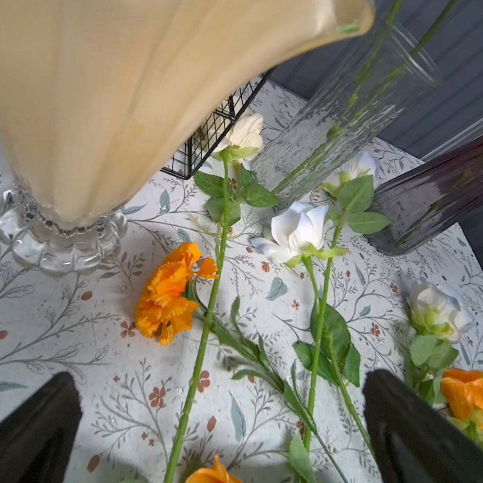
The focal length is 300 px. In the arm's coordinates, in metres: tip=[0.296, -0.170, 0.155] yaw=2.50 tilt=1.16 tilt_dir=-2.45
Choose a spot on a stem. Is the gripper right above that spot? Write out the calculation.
Stem: at (223, 224)
Spot straight below the gripper: (115, 416)
Offset right in the image: about 0.069 m
Offset up in the image: about 0.150 m
Image right, in the arm's axes = (cos(yaw), sin(yaw)) = (cos(2.50), sin(2.50)) = (-0.801, 0.598)
Image up, in the arm's axes = (-sin(yaw), cos(yaw)) = (-0.598, -0.801)
Move = offset right * image right + offset up * image up = 0.069 * (-0.801, 0.598) + 0.150 * (-0.598, -0.801) = (-0.145, -0.079) m
Target = tip + move = (0.296, -0.170) + (-0.145, -0.079) = (0.151, -0.249) m
Distance to move = sqrt((-0.145)^2 + (-0.079)^2) = 0.165 m
Lined up (within 0.02 m)? 0.165 >= 0.02, so no
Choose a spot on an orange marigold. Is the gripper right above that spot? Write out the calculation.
Orange marigold: at (164, 309)
Spot straight below the gripper: (115, 416)
Offset right in the image: about 0.013 m
Offset up in the image: about 0.057 m
Image right, in the arm's axes = (cos(yaw), sin(yaw)) = (cos(2.50), sin(2.50)) = (-0.801, 0.598)
Image up, in the arm's axes = (-sin(yaw), cos(yaw)) = (-0.598, -0.801)
Move = offset right * image right + offset up * image up = 0.013 * (-0.801, 0.598) + 0.057 * (-0.598, -0.801) = (-0.044, -0.038) m
Target = tip + move = (0.296, -0.170) + (-0.044, -0.038) = (0.252, -0.208) m
Distance to move = sqrt((-0.044)^2 + (-0.038)^2) = 0.058 m
Lined up (within 0.02 m)? 0.058 >= 0.02, so no
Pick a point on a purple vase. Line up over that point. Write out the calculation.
Purple vase: at (439, 191)
Spot straight below the gripper: (115, 416)
Offset right in the image: about 0.337 m
Offset up in the image: about 0.233 m
Image right, in the arm's axes = (cos(yaw), sin(yaw)) = (cos(2.50), sin(2.50)) = (-0.801, 0.598)
Image up, in the arm's axes = (-sin(yaw), cos(yaw)) = (-0.598, -0.801)
Move = offset right * image right + offset up * image up = 0.337 * (-0.801, 0.598) + 0.233 * (-0.598, -0.801) = (-0.409, 0.015) m
Target = tip + move = (0.296, -0.170) + (-0.409, 0.015) = (-0.113, -0.155) m
Distance to move = sqrt((-0.409)^2 + 0.015^2) = 0.409 m
Lined up before the move (within 0.02 m)? 0.409 >= 0.02, so no
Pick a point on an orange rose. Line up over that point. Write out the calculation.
Orange rose: at (469, 389)
Spot straight below the gripper: (115, 416)
Offset right in the image: about 0.384 m
Offset up in the image: about 0.034 m
Image right, in the arm's axes = (cos(yaw), sin(yaw)) = (cos(2.50), sin(2.50)) = (-0.801, 0.598)
Image up, in the arm's axes = (-sin(yaw), cos(yaw)) = (-0.598, -0.801)
Move = offset right * image right + offset up * image up = 0.384 * (-0.801, 0.598) + 0.034 * (-0.598, -0.801) = (-0.328, 0.202) m
Target = tip + move = (0.296, -0.170) + (-0.328, 0.202) = (-0.032, 0.032) m
Distance to move = sqrt((-0.328)^2 + 0.202^2) = 0.385 m
Lined up before the move (within 0.02 m)? 0.385 >= 0.02, so no
